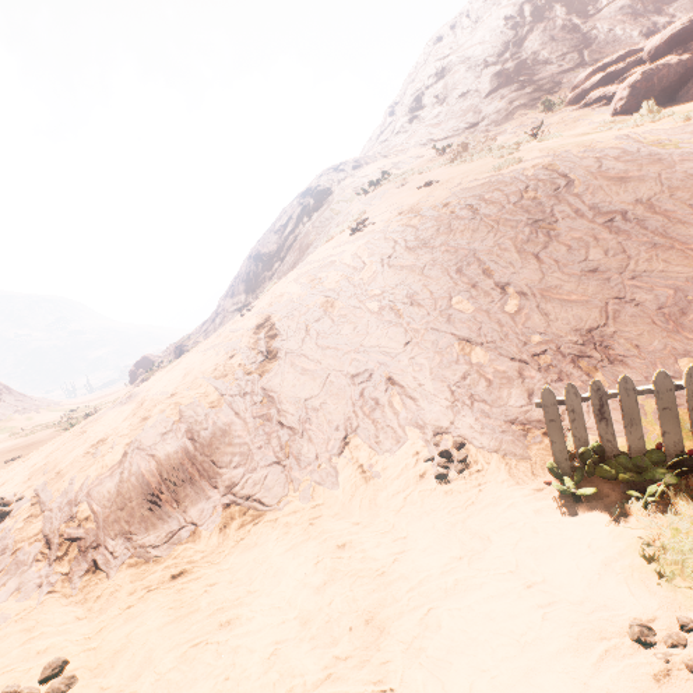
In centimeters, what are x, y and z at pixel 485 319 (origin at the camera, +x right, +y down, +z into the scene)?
(219, -41, 748)

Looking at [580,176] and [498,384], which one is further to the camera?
[580,176]

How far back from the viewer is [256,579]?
14.2ft

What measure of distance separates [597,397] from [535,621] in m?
2.43

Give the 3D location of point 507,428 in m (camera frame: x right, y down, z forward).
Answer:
(2.00, 1.05, 5.75)

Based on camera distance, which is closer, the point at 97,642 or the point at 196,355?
the point at 97,642

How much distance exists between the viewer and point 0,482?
7.22 meters

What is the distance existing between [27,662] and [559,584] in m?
4.82

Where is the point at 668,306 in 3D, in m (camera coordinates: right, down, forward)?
(4.40, -0.51, 6.67)

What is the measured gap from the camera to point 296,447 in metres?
6.42

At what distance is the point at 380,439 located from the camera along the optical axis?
6159 mm

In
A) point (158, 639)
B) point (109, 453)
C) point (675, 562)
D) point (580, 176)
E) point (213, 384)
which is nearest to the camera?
point (675, 562)

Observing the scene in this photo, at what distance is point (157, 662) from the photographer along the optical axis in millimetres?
3383

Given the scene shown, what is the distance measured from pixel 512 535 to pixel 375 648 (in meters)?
1.67

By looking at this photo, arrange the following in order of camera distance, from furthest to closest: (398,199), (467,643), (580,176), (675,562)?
(398,199) → (580,176) → (675,562) → (467,643)

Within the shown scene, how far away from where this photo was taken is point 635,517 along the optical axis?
389cm

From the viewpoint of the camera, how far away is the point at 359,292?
30.2ft

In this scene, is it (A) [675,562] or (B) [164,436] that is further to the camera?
(B) [164,436]

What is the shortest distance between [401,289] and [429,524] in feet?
16.8

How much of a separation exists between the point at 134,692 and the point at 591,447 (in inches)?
176

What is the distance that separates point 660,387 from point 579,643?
2.64 meters

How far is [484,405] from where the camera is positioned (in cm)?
614

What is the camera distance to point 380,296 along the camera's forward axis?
8850mm
